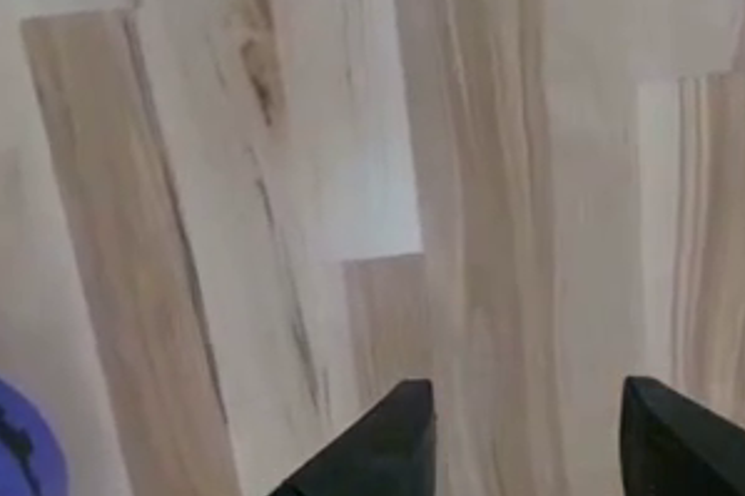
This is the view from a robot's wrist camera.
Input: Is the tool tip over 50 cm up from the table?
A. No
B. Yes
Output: A
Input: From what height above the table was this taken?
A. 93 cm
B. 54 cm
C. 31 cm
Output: C
